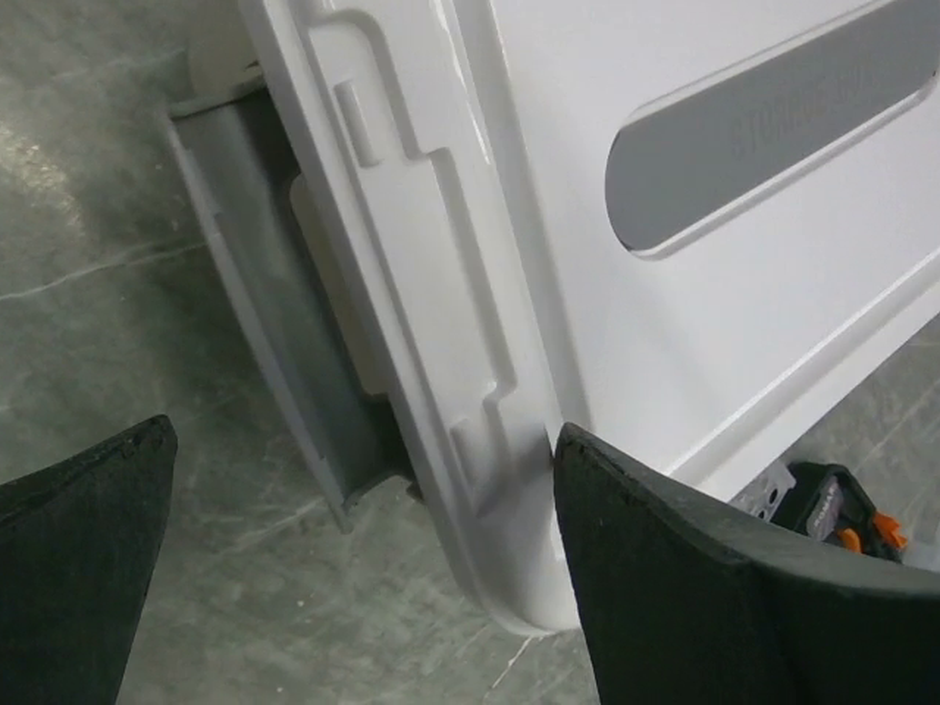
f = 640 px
<question>Is the white lid right of the gripper or left of it?</question>
<answer>Right.</answer>
<question>How far away from the viewer does the white lid sit? No need to be exact.</question>
<answer>~18 cm.</answer>
